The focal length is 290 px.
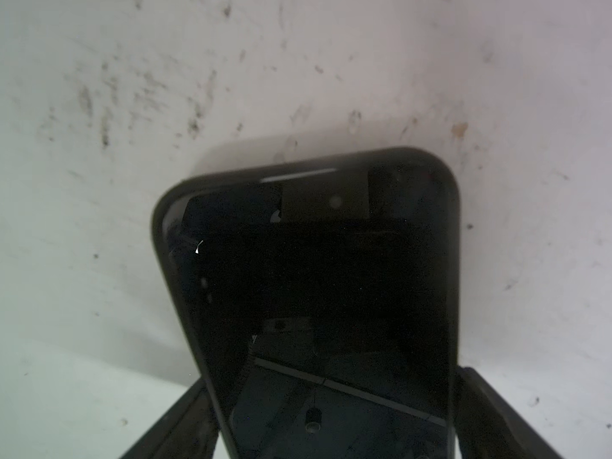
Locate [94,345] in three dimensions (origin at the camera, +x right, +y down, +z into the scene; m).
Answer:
(-0.066, 0.035, 0.101)

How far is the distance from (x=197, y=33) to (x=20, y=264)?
8.0 centimetres

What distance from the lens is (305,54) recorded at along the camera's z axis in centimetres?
6.8

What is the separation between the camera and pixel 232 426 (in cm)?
9.6

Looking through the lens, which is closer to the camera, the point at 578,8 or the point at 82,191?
the point at 578,8

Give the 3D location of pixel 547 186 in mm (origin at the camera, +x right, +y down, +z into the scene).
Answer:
(68, -11, 73)

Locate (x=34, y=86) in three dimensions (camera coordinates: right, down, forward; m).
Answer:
(-0.064, -0.032, 0.076)

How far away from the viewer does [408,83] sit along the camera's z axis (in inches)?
2.68

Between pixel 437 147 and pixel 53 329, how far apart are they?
0.414ft

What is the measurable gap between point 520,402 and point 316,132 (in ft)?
0.380

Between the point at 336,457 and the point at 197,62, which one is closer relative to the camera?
the point at 197,62

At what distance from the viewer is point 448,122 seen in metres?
0.070

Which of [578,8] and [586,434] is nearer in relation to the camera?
[578,8]

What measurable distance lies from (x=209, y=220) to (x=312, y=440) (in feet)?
0.246

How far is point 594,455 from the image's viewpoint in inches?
4.12

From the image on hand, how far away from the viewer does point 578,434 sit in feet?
0.333

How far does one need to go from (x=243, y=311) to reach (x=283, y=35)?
6.7cm

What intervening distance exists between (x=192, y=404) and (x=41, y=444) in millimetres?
78

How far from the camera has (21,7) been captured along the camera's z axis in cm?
7.1

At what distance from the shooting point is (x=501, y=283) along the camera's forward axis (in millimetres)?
84

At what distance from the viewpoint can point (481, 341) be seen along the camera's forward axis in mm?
91
